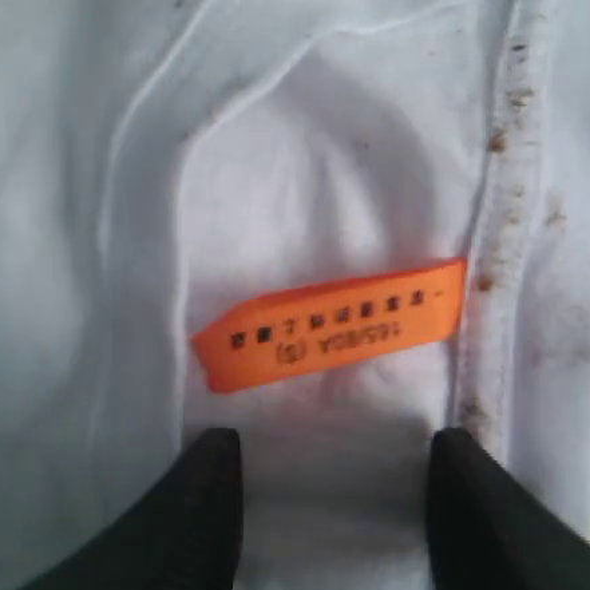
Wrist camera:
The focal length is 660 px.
Input: What's the z-distance of the collar from the camera?
Options: 197 mm | 123 mm
Output: 123 mm
Input: What's the z-distance of the tag from the camera?
Options: 114 mm | 326 mm | 193 mm | 551 mm
Output: 114 mm
Input: Tell me how wide the tag is. Give it in mm.
Output: 15 mm.
Input: Measure longest side of the tag.
Options: 31 mm | 12 mm | 50 mm | 19 mm
Output: 50 mm
